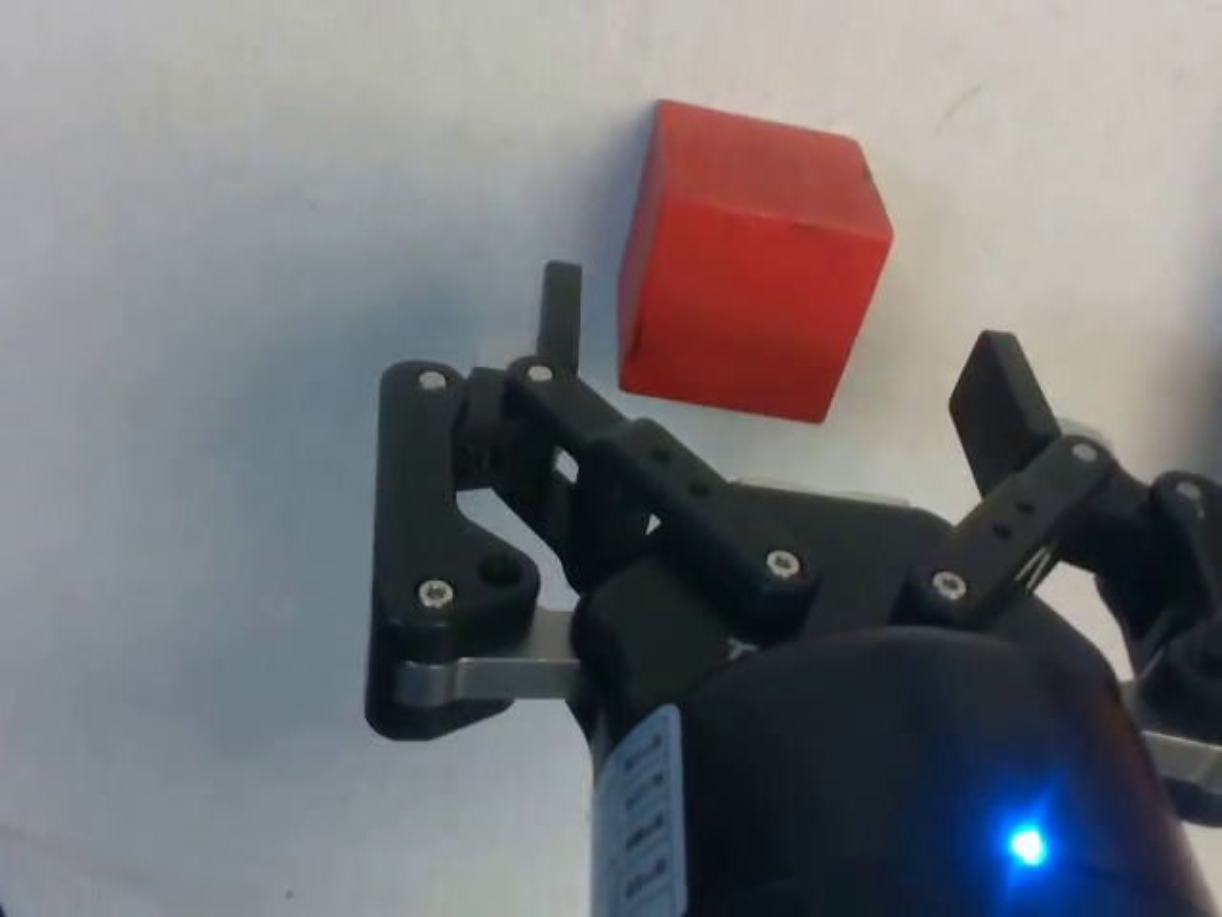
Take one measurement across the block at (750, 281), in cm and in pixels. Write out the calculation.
True span ≈ 6.8 cm
Edges: (725, 407), (783, 124)
Apparent span = √((783 − 725)² + (407 − 124)²) = 289 px
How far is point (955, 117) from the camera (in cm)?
27.6
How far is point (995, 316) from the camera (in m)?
0.31
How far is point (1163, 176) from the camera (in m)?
0.29
